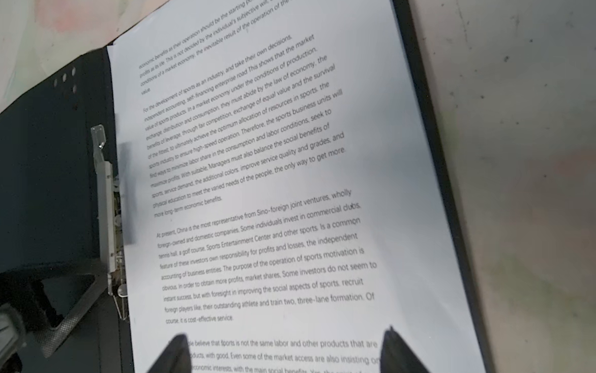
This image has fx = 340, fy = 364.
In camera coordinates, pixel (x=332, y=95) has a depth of 6.9 inches.
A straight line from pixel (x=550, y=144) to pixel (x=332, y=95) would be 3.6 inches long.
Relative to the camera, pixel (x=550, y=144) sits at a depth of 5.3 inches.
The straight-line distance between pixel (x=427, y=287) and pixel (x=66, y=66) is 12.7 inches.
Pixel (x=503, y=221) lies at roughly 5.6 inches from the camera.
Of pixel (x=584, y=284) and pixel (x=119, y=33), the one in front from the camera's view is pixel (x=584, y=284).
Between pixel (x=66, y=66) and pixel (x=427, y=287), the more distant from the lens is pixel (x=66, y=66).
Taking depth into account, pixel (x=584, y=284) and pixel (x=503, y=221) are 1.2 inches apart.
